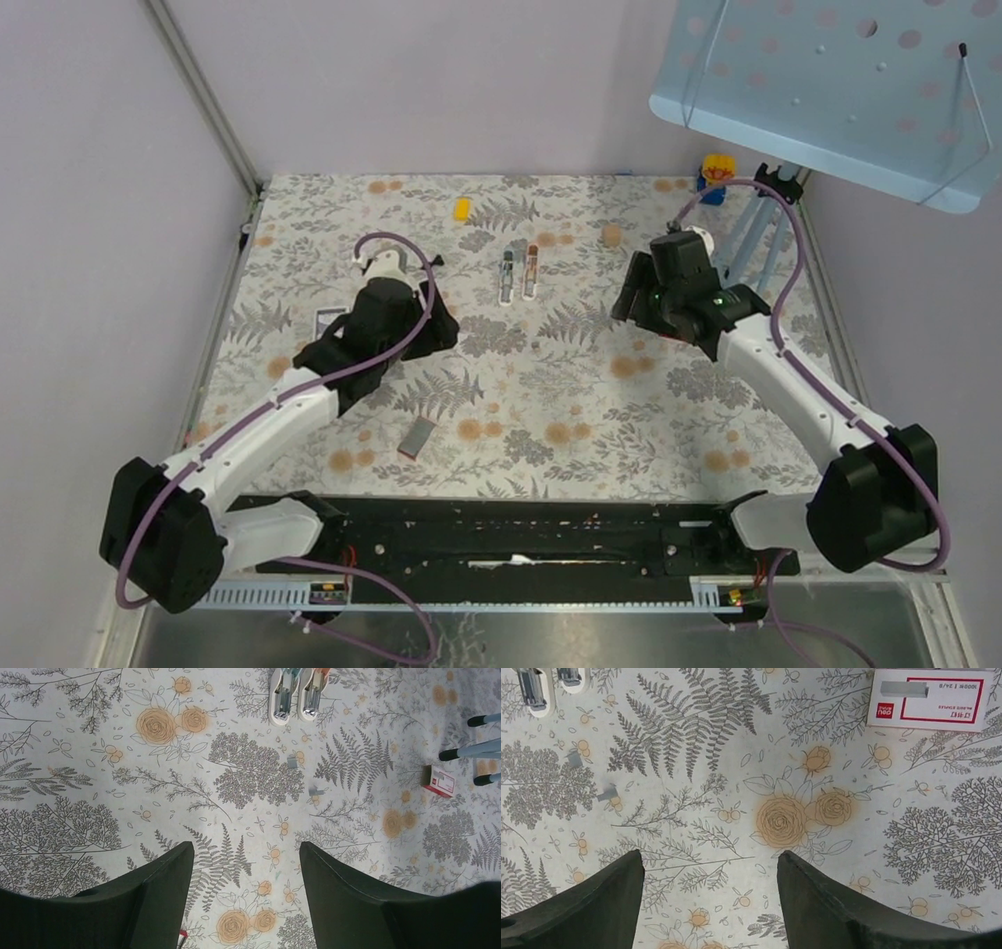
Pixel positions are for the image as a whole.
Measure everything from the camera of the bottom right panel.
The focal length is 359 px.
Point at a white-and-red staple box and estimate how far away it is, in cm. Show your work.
Location: (928, 699)
Edges: (928, 729), (931, 669)
Apparent span = √((931 − 928)² + (729 − 669)²) = 60 px
Physical span ≈ 3.7 cm
Depth = focal length × physical span ÷ apparent span = 359 × 3.7 ÷ 60 = 22.1 cm
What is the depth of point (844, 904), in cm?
8.8
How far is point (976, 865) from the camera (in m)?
0.249
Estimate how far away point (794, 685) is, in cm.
26.8
